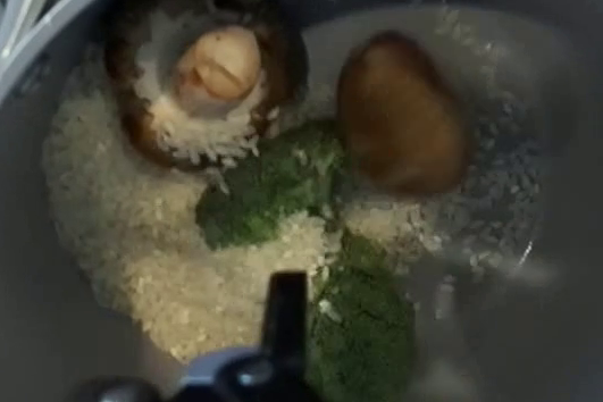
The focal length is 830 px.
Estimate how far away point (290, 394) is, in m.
0.116
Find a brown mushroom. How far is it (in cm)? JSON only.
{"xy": [399, 110], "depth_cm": 27.4}
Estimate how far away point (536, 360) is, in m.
0.304
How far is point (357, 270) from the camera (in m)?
0.294
